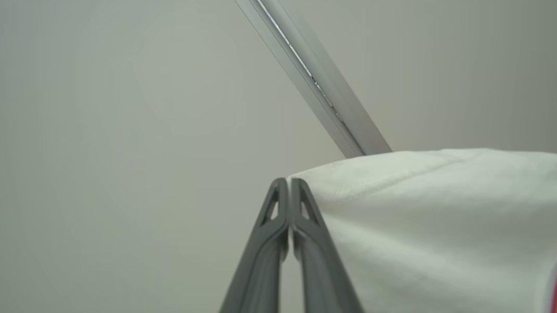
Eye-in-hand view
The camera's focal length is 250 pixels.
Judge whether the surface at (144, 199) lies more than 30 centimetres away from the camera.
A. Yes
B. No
A.
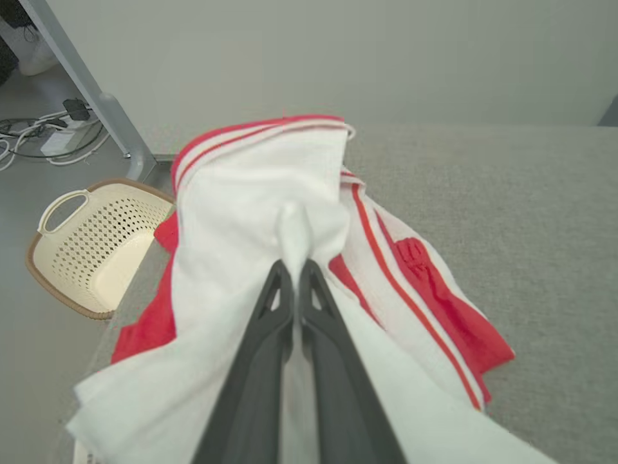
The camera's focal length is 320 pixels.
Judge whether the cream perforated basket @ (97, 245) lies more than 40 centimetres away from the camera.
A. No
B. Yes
B.
